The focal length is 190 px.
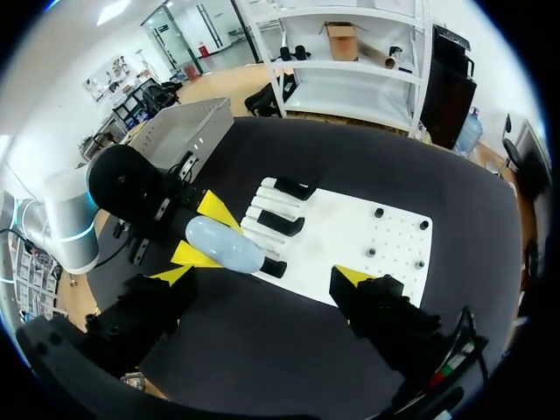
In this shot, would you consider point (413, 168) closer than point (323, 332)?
No

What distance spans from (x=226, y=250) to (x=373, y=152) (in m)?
0.315

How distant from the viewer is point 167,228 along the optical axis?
159mm

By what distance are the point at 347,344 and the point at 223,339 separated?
0.570 ft

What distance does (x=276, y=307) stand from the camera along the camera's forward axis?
0.726 feet

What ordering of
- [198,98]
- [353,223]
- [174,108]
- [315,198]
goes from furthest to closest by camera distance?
[198,98]
[174,108]
[315,198]
[353,223]

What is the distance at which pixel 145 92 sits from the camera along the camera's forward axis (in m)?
1.691

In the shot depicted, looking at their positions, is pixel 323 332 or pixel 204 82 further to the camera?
pixel 204 82

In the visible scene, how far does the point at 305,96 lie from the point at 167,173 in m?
1.649

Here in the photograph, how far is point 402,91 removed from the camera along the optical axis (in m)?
1.125

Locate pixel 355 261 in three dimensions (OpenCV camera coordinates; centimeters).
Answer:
(11.4, 7.6, 21.9)

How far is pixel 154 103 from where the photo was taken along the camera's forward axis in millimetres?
1767

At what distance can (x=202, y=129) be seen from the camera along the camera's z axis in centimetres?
35.1

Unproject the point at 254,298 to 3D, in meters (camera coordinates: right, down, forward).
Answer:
(-0.021, 0.132, 0.235)

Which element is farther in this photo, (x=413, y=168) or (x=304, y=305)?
(x=413, y=168)

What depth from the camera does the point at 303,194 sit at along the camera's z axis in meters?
0.271

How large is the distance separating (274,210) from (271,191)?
3.7cm

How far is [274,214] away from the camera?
0.258m

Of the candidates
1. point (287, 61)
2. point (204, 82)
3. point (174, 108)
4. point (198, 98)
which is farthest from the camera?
point (204, 82)

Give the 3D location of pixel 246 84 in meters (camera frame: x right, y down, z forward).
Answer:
(-0.331, -1.722, 2.250)

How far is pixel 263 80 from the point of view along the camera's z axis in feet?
7.163

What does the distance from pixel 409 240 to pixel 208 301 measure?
31.2 centimetres

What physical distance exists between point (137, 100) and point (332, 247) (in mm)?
3319
